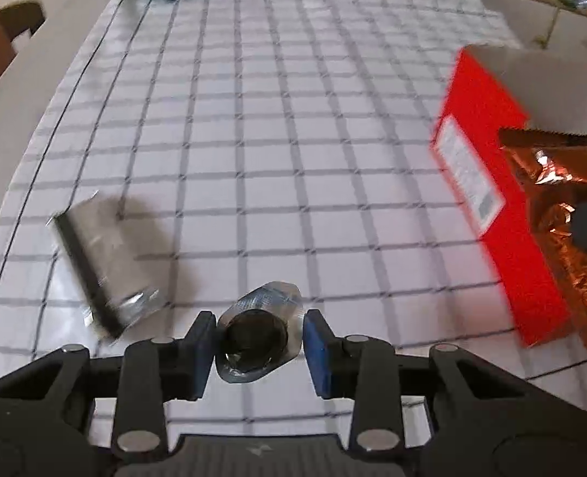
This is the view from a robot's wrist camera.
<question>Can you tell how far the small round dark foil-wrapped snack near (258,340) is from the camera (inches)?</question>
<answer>Approximately 5.9 in.</answer>
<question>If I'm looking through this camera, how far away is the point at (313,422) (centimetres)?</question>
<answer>It's about 21.8 cm away.</answer>
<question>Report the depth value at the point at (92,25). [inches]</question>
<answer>It's 19.7 in away.</answer>
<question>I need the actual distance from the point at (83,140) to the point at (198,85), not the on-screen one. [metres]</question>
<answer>I'd say 0.135 m.</answer>
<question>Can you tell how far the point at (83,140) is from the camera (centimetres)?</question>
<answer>Around 34.5 cm.</answer>
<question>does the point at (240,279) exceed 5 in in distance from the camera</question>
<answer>Yes</answer>
